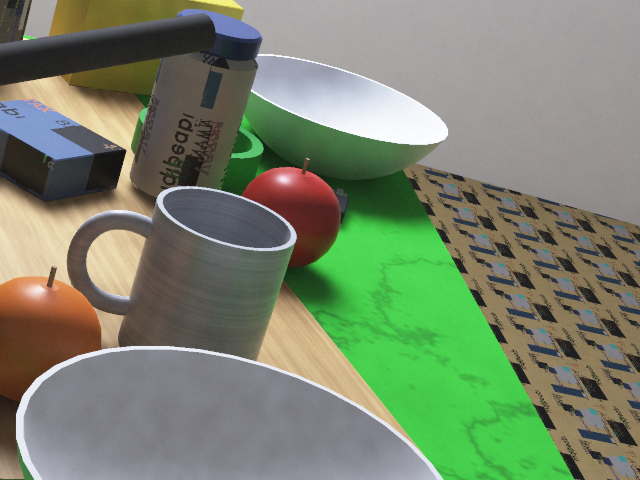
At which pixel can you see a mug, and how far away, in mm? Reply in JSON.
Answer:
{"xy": [194, 271], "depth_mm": 704}

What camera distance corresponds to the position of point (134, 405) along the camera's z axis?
635 mm

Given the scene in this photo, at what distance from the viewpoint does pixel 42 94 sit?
3.523ft

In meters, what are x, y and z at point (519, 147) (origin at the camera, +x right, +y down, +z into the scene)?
(0.602, -0.279, 4.328)

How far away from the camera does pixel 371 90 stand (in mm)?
1202

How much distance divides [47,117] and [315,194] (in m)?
0.194

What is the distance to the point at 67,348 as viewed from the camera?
64.0 cm

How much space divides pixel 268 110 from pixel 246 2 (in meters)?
3.116

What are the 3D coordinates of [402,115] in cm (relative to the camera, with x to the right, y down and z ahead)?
(6.8, -10.3, 118.5)

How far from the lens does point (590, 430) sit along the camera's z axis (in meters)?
2.964

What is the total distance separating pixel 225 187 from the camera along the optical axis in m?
1.006

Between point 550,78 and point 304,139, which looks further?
point 550,78

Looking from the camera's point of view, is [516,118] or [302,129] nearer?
[302,129]

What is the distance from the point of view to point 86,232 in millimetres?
718

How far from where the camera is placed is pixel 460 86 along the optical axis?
4245 mm

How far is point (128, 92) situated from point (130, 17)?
63mm

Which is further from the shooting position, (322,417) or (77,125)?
(77,125)

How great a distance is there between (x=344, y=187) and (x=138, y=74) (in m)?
0.191

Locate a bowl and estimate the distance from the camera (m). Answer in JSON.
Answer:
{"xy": [341, 111], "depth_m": 1.199}
